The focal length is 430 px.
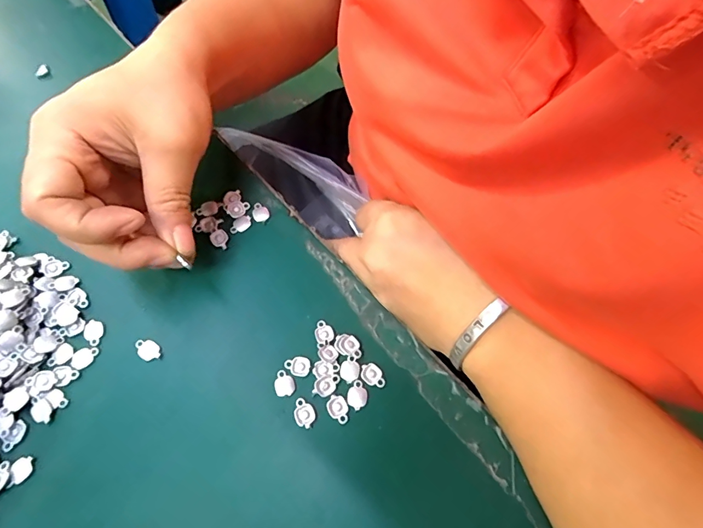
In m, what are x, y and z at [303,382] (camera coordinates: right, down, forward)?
(-0.025, 0.060, 0.217)

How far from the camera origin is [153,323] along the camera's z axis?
22.9cm

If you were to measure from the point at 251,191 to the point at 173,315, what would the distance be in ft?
0.289

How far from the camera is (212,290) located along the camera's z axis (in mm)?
239

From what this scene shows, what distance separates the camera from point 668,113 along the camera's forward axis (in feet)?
0.397

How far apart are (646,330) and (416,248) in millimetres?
100

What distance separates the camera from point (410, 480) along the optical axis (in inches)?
8.01

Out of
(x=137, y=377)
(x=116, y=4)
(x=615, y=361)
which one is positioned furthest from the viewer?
(x=116, y=4)

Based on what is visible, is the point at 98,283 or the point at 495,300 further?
the point at 98,283

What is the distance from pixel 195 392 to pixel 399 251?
0.125 metres

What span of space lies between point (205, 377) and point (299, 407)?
0.167 ft

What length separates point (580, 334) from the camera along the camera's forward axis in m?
0.164

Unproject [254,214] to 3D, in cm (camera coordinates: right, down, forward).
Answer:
(-5.9, -3.0, 25.9)

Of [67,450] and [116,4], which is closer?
[67,450]

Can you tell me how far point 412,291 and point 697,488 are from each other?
0.421 feet

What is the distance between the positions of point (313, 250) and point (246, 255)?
40 mm

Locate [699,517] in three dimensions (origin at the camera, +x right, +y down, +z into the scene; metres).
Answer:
(0.115, 0.084, 0.141)

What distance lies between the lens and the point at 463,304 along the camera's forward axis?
0.647 feet

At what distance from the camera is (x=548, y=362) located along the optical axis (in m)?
0.178

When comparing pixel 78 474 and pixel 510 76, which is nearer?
pixel 510 76

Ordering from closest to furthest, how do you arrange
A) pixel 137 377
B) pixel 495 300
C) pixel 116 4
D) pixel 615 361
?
1. pixel 615 361
2. pixel 495 300
3. pixel 137 377
4. pixel 116 4

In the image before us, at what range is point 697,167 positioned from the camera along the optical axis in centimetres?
11.9

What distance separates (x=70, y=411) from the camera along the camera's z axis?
0.210 meters
